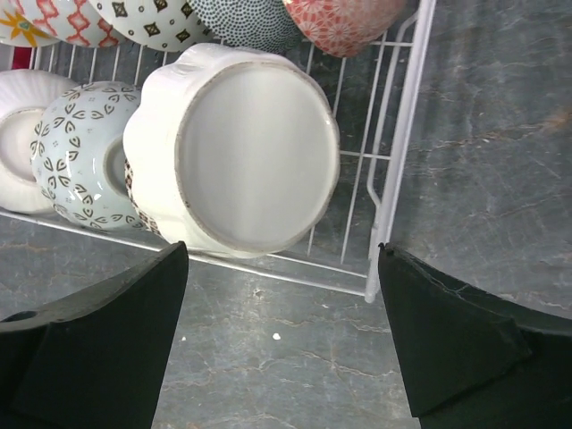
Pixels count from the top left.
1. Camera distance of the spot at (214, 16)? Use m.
Roughly 0.224 m.
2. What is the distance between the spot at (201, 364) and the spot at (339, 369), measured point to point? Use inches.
Roughly 5.4 in in a straight line.
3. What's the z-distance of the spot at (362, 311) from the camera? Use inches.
I'd estimate 12.0 in.
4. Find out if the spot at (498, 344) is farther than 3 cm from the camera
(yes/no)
Yes
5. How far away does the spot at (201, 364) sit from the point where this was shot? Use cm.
Its depth is about 34.4 cm.
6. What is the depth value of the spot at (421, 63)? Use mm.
It's about 160 mm away.
